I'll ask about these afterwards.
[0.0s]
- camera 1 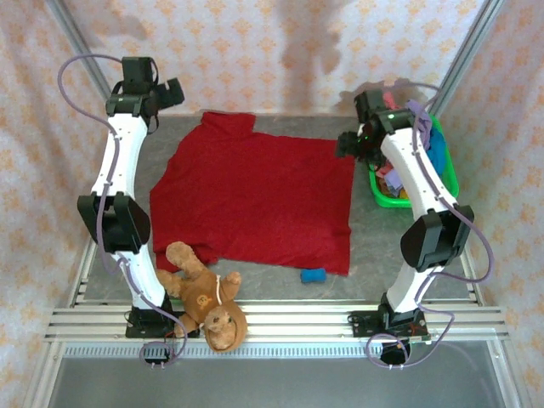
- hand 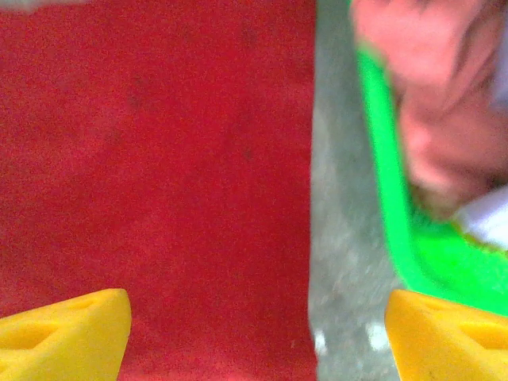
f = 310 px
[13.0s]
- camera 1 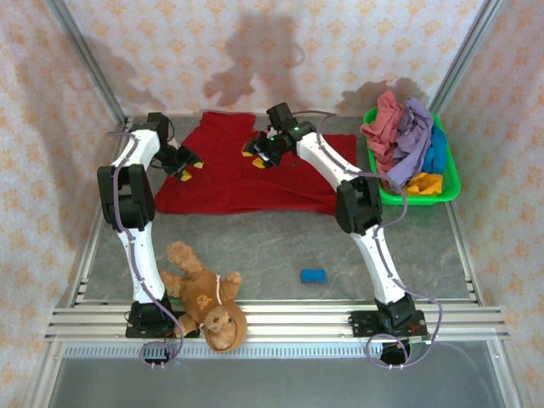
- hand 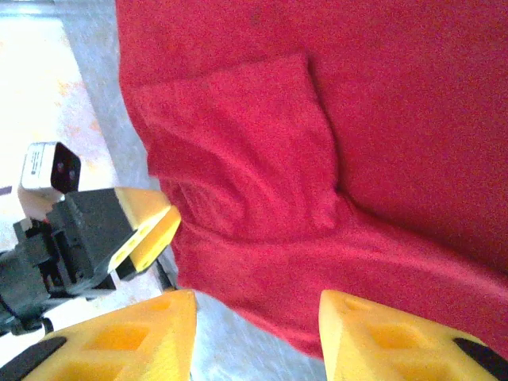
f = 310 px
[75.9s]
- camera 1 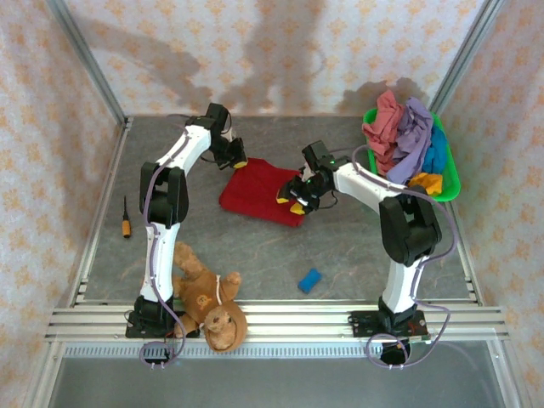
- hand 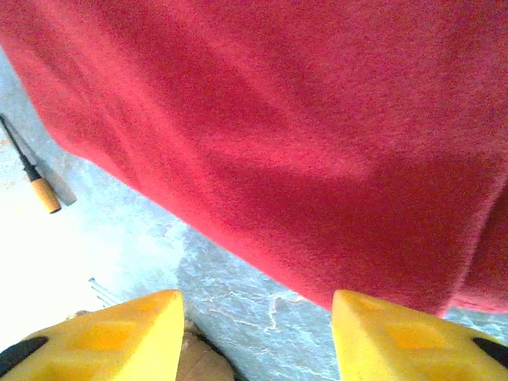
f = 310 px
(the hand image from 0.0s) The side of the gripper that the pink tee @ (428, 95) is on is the right.
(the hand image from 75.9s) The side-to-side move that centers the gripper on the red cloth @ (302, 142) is 18 mm to the right.
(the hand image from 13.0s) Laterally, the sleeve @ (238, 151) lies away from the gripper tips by 14 mm to the left.
